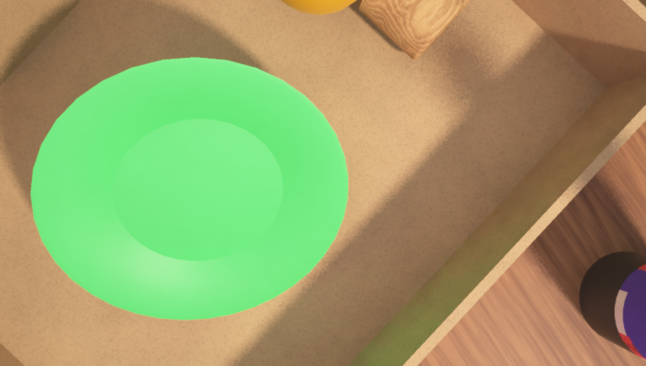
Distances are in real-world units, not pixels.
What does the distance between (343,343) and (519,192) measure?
0.15 m

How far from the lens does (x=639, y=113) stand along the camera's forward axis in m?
0.25

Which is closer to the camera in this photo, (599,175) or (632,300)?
(632,300)

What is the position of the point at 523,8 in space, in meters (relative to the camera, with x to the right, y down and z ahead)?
(0.130, -0.113, 0.323)

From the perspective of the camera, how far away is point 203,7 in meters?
0.33

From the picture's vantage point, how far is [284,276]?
1.047 ft

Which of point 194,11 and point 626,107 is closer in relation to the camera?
point 626,107

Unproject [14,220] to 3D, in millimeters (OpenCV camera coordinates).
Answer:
(-200, 24, 324)

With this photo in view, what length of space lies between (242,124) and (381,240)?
119 mm

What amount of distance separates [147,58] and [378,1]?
0.15 m

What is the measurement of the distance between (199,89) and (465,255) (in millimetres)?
180

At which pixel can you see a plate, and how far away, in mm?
(190, 188), 284 mm

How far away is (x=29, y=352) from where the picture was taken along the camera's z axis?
323mm

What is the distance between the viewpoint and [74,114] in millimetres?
235

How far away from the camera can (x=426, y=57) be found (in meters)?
0.33

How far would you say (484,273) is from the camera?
10.07 inches

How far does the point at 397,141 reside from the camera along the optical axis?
1.065 feet
